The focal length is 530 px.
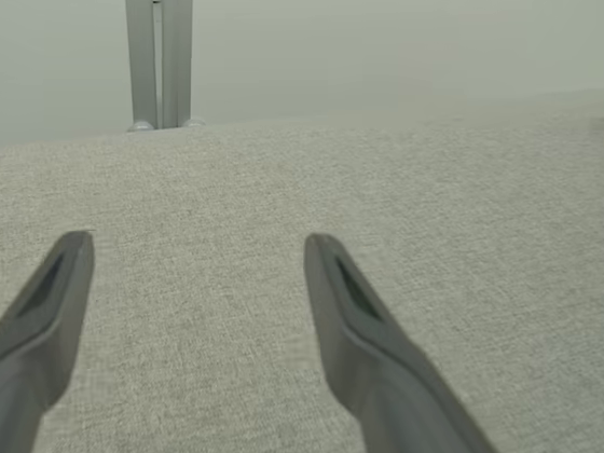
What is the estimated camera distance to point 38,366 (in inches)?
2.79

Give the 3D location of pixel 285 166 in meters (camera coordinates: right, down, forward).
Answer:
(-0.010, -0.038, 0.335)

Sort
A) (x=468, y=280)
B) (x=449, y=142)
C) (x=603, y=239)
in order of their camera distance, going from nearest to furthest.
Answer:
1. (x=468, y=280)
2. (x=603, y=239)
3. (x=449, y=142)

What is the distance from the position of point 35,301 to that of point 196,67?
62.9 cm

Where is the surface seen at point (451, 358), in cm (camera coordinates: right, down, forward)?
(5.6, 5.0, 21.7)

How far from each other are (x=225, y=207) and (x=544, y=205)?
0.177 m

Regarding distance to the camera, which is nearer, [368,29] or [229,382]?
[229,382]

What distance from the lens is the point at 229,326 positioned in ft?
0.694

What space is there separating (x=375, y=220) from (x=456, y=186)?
69 mm

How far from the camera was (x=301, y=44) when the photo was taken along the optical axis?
2.321 ft

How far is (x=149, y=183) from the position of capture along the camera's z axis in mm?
298

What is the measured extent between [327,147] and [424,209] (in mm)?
91

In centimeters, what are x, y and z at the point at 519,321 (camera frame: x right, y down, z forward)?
(8.8, 3.9, 24.1)

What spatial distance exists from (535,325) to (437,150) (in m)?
0.165

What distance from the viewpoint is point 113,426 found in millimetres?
168

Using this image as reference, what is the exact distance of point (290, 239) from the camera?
0.265m

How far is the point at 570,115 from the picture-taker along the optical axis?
47.3 cm

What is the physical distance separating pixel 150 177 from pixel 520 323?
0.202 meters

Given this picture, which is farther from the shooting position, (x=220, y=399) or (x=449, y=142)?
(x=449, y=142)

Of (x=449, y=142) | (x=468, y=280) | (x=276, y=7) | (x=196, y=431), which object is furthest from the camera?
(x=276, y=7)

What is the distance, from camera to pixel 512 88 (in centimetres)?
90.8

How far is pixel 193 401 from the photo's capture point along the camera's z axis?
0.593ft

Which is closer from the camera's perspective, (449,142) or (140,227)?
(140,227)
